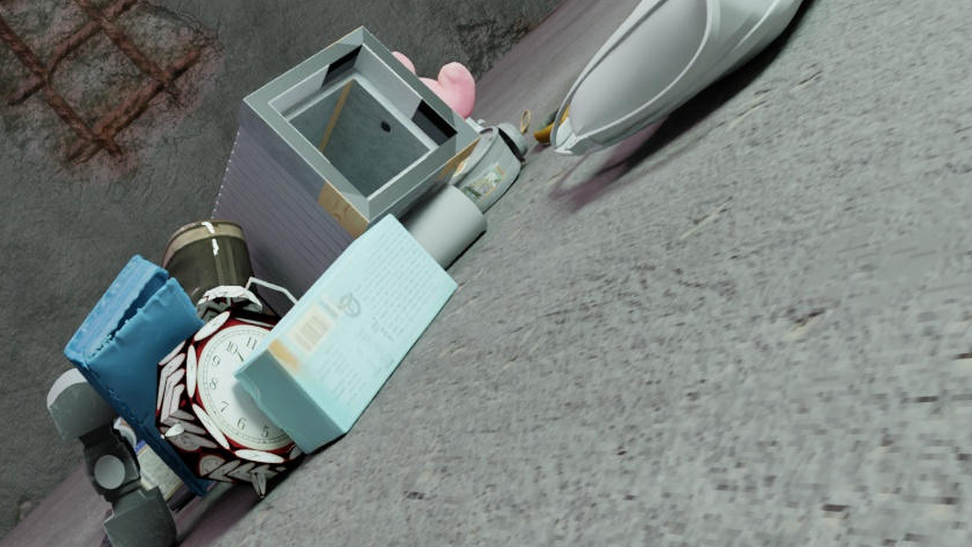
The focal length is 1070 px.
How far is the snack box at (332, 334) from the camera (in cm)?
73.7
